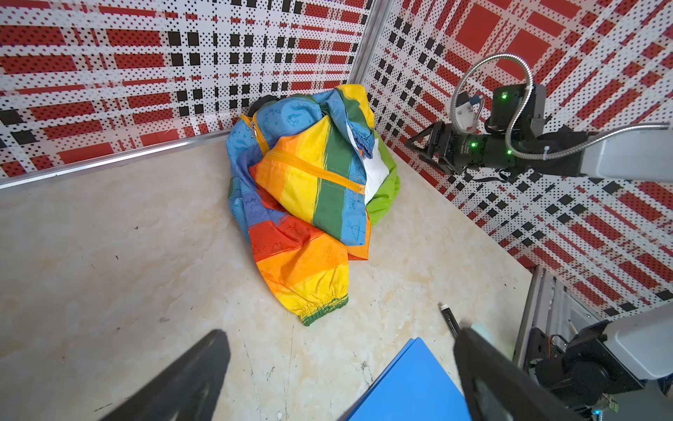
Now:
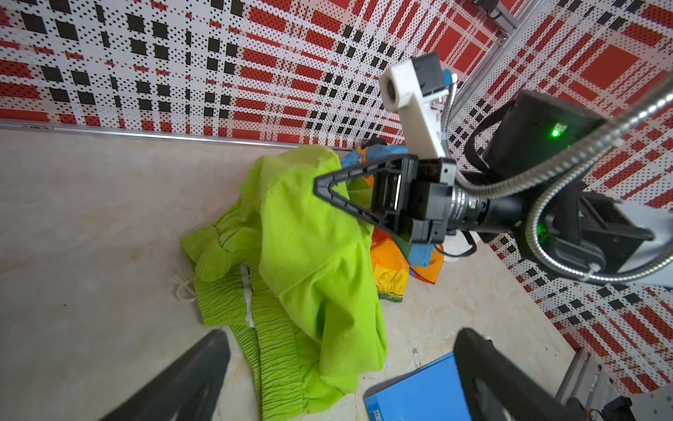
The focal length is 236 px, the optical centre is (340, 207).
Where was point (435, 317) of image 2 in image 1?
[385, 308]
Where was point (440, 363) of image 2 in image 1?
[398, 363]
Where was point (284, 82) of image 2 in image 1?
[101, 63]
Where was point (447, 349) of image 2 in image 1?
[402, 343]
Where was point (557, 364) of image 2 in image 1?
[516, 297]
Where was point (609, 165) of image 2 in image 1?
[543, 69]
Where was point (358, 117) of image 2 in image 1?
[250, 81]
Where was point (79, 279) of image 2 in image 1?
out of view
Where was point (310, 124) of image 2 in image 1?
[185, 110]
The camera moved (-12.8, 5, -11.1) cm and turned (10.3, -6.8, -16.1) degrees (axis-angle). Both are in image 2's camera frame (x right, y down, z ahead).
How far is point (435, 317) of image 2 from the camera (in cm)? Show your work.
Same point in image 1: (385, 308)
Lens distortion: small, but non-square pixels can throw off triangulation
Estimated depth ≈ 48.1 cm
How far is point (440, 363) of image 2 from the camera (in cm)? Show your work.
Same point in image 1: (398, 363)
Lens distortion: small, but non-square pixels can throw off triangulation
Estimated depth ≈ 41.8 cm
